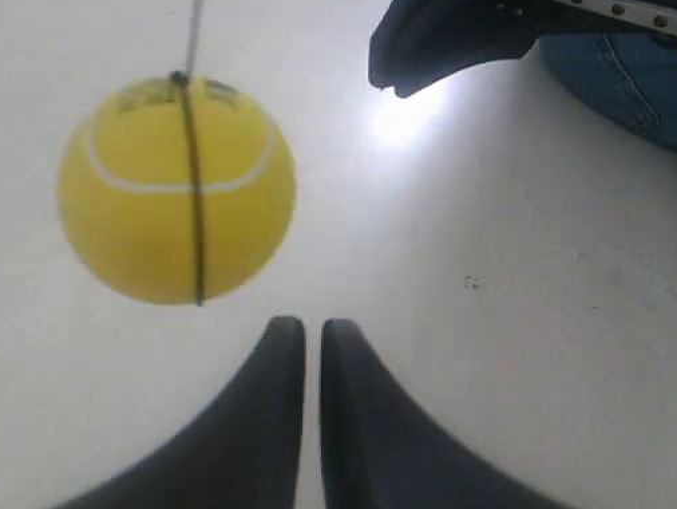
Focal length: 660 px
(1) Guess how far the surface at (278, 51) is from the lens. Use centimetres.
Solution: 55.6 cm
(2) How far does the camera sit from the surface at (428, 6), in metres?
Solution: 0.201 m
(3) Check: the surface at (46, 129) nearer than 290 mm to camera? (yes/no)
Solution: No
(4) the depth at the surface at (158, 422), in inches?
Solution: 10.8 in
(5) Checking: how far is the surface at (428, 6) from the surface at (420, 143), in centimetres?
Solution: 27.7 cm
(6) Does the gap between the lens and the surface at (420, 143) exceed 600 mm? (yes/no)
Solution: No
